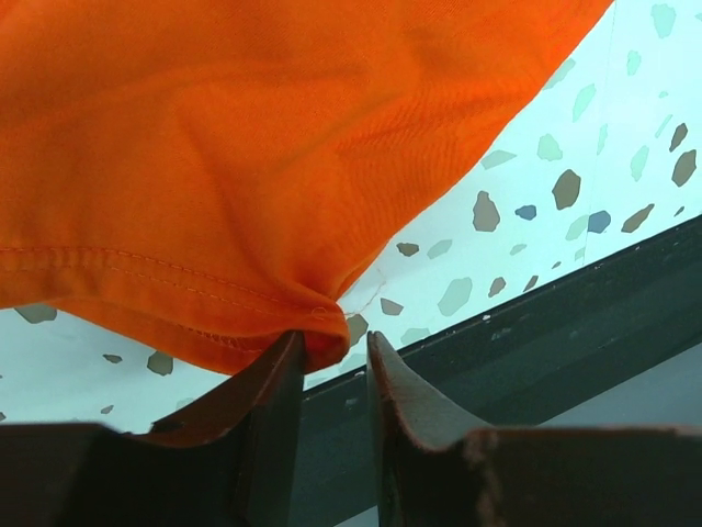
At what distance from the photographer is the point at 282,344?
124 millimetres

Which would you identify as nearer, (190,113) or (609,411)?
(190,113)

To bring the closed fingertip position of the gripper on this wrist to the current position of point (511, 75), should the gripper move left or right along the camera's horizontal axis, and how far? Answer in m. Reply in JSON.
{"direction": "right", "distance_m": 0.057}

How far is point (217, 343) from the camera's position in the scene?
0.15 m

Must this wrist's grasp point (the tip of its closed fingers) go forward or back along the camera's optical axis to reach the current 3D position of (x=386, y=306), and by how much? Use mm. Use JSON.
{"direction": "forward", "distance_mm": 33}

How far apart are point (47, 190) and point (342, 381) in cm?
13.4

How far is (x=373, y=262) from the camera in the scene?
166 mm

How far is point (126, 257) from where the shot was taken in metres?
0.13

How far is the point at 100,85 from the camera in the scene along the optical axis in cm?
10.3

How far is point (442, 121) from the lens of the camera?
0.14 m

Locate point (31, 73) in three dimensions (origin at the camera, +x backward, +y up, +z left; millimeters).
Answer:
(-97, 44, 75)

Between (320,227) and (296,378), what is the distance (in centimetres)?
4.9

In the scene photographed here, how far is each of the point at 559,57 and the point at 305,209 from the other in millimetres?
99

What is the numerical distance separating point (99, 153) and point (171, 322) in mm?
56

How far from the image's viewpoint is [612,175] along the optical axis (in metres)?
0.19

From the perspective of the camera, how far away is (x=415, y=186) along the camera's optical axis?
145 millimetres

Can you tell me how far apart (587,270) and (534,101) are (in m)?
0.10

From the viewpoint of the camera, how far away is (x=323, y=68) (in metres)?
0.12

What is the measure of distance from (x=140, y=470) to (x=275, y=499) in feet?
0.19

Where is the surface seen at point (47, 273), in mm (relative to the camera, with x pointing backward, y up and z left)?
(-117, -2, 86)

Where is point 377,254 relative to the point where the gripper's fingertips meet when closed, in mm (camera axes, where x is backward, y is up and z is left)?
(-14, 29, -16)

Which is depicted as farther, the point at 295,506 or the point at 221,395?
the point at 295,506

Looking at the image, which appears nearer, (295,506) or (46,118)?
(46,118)

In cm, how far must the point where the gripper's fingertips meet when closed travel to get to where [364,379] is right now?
5.8

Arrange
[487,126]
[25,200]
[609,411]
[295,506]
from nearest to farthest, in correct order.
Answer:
[25,200], [487,126], [295,506], [609,411]

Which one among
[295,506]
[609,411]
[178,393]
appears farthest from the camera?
[609,411]

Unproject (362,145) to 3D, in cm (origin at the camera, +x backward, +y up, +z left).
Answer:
(-13.5, 3.8, -0.1)
